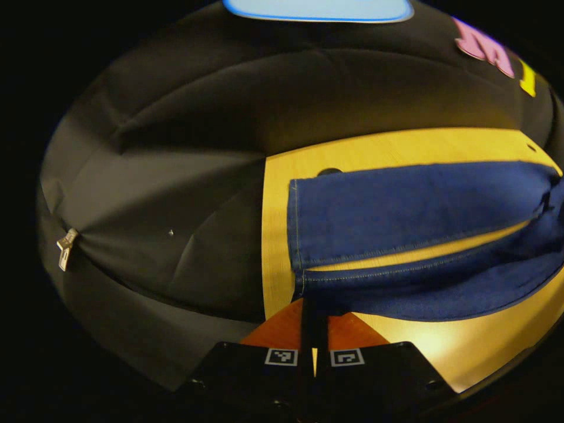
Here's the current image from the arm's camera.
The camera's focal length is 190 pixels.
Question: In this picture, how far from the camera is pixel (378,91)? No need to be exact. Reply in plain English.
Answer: In camera coordinates, pixel (378,91) has a depth of 0.22 m.

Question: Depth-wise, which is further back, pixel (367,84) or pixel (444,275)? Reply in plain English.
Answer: Given pixel (367,84) and pixel (444,275), the farther one from the lens is pixel (367,84).

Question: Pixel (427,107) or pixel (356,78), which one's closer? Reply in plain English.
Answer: Looking at pixel (356,78) and pixel (427,107), what sits nearer the lens is pixel (356,78).

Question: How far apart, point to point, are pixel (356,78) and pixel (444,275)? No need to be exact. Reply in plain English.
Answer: The distance of pixel (356,78) from pixel (444,275) is about 0.34 m.

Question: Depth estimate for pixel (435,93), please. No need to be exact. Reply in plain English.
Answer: In this image, the depth of pixel (435,93) is roughly 0.19 m.

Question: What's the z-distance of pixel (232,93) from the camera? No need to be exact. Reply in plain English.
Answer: Along the camera's viewing axis, pixel (232,93) is 0.22 m out.

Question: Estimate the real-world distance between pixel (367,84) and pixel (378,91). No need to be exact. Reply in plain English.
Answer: The vector from pixel (367,84) to pixel (378,91) has a length of 0.03 m.

